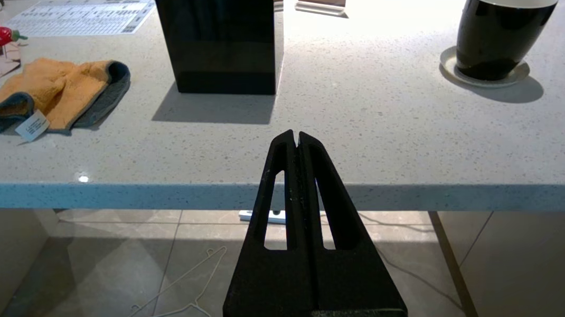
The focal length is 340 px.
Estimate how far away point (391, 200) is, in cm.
34.7
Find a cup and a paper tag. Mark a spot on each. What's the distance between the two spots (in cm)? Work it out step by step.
Cup: at (509, 8), depth ≈ 38.7 cm
Paper tag: at (32, 127), depth ≈ 40.4 cm
Gap across the image ≈ 57.3 cm
Depth gap = 40.4 - 38.7 = 1.7 cm
Straight-line distance = sqrt(gap across the image^2 + depth gap^2) = sqrt(57.3^2 + 1.7^2) = 57.3 cm
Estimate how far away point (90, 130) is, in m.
0.42
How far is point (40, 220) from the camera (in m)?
1.41
